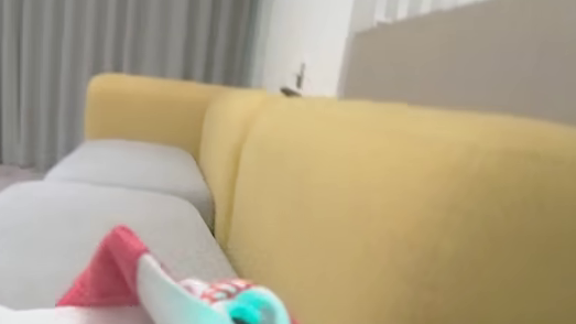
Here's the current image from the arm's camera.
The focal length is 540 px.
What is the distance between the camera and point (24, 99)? 3392 mm
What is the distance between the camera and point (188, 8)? 3581 mm
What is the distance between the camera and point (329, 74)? 1969 mm
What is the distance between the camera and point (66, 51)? 3426 mm
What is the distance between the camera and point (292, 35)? 2615 mm
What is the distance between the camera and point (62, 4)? 3387 mm
